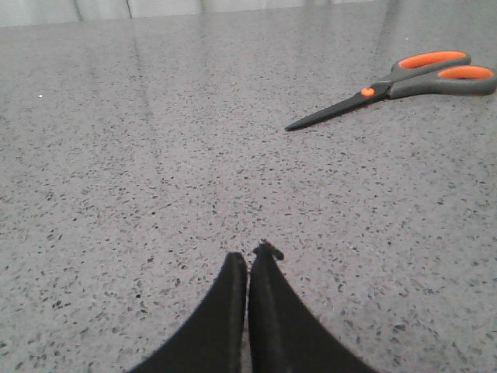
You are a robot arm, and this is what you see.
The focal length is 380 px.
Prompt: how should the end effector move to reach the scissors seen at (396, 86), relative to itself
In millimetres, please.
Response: Head 121 millimeters right, 27 millimeters up and 211 millimeters forward.

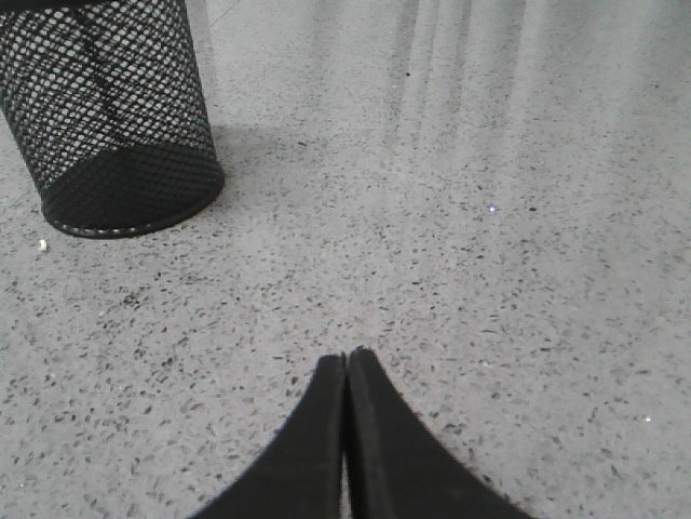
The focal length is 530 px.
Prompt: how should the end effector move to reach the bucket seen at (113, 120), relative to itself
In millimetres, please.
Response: Head 91 millimeters left, 44 millimeters up and 115 millimeters forward.

